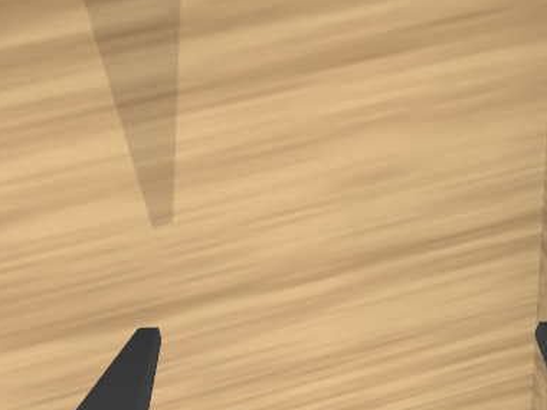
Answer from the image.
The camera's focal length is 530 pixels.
Does the extended centerline of the gripper come within 4.9 centimetres of the tray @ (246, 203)? -> Yes
Looking at this frame, how far are the fingertips from point (94, 345)? A rough figure will do. Write numbers in words. -> Seven centimetres
Do you know how far the fingertips are from point (190, 174)? A rough figure will do. Write numbers in words. -> Five centimetres
Is the separation between point (362, 79) and the tool tip below 4 centimetres? -> No
